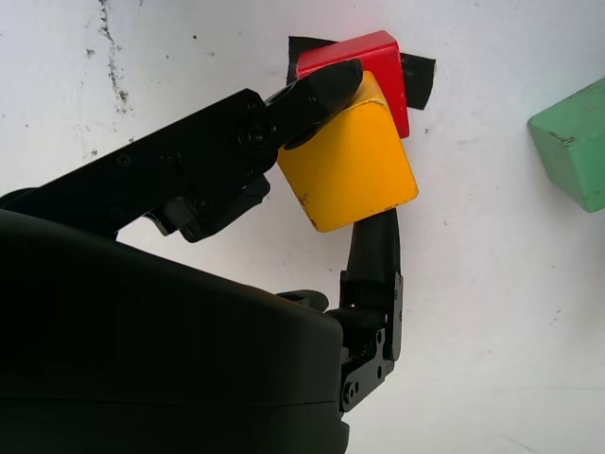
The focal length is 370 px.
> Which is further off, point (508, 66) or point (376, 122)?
point (508, 66)
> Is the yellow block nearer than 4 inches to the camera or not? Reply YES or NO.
NO
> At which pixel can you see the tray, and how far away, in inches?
not in this picture
